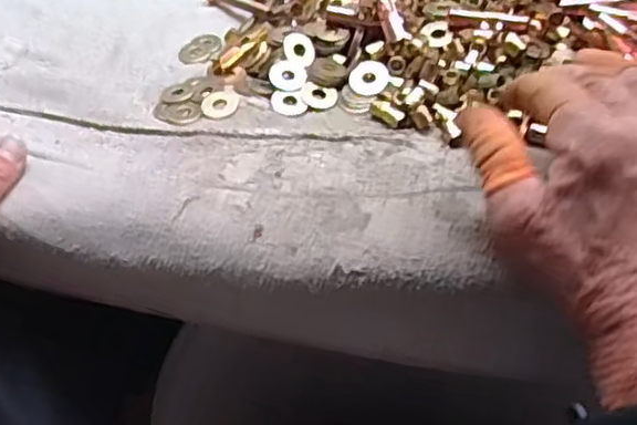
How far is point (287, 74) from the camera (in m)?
0.42
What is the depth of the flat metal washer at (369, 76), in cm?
41.6
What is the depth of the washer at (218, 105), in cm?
42.1
